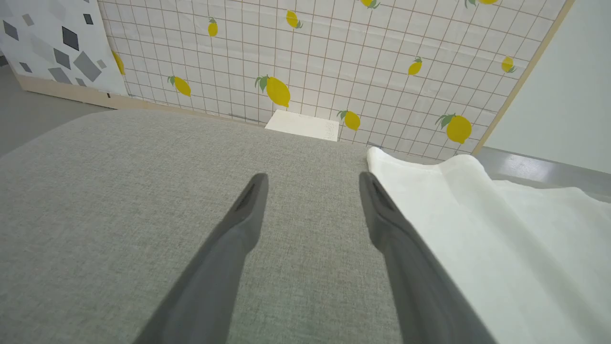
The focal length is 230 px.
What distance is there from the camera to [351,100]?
29.70 inches

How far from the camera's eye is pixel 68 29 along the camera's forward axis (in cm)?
75.8

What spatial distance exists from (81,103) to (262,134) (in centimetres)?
113.3

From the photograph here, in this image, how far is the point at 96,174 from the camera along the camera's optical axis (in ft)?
0.636

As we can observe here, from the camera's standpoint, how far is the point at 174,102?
2.868ft

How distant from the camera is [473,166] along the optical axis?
0.792 ft

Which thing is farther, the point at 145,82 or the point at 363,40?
the point at 145,82

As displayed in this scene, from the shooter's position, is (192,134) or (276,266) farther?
(192,134)

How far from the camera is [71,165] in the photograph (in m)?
0.199

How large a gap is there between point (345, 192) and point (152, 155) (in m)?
0.186

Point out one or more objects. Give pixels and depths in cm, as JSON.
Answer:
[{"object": "shirt", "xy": [500, 248], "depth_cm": 17.9}, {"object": "lemon-patterned grid wall", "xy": [310, 58], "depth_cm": 69.9}, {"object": "white rectangular box", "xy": [303, 125], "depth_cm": 76.5}]

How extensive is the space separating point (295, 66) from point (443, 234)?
2.155 ft

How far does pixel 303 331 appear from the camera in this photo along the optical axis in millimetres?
117

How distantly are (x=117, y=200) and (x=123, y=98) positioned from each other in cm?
96.5

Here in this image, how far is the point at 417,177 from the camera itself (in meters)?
0.243

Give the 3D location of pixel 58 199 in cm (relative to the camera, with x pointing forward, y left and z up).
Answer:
(16.6, 18.2, -2.7)

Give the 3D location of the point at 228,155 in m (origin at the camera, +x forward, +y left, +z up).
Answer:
(0.237, 0.075, 0.008)
